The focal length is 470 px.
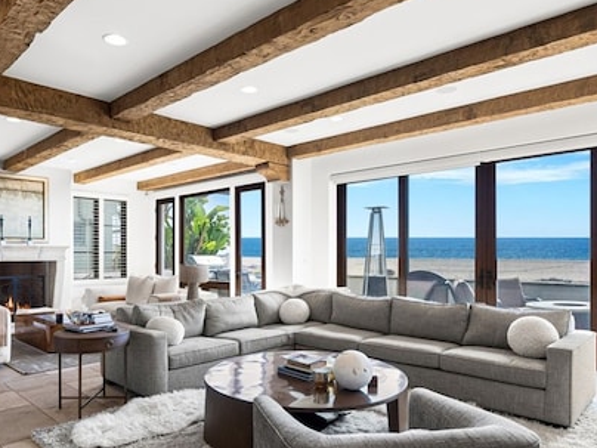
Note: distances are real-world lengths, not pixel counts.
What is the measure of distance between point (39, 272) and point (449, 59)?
7.17 metres

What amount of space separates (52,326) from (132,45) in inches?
134

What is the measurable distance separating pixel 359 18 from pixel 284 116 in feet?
7.10

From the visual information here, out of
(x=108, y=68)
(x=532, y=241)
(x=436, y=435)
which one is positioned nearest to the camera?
(x=436, y=435)

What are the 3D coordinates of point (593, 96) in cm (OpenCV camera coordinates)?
(242, -104, 412)

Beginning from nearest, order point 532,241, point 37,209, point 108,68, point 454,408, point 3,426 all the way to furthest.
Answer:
point 454,408, point 3,426, point 108,68, point 532,241, point 37,209

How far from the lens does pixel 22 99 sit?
12.8 feet

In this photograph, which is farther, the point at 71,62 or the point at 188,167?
the point at 188,167

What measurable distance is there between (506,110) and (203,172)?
4.93m

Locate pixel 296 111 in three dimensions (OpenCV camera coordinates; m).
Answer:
(-0.03, -1.09, 4.68)

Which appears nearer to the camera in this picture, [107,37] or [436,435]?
[436,435]

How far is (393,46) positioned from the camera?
137 inches

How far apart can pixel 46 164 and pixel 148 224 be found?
8.52 feet

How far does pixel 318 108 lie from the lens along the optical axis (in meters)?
4.49

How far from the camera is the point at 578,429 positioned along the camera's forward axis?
3.21 meters

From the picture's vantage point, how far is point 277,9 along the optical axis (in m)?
2.86

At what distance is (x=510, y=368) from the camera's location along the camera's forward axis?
3483 millimetres

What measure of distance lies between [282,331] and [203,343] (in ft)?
3.06

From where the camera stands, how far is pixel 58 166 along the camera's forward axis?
25.2ft

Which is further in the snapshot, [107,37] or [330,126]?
[330,126]

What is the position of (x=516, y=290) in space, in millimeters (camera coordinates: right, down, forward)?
(2430, 757, 5444)

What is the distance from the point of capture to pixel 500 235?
5.50 meters

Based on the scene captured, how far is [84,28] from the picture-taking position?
9.94 ft
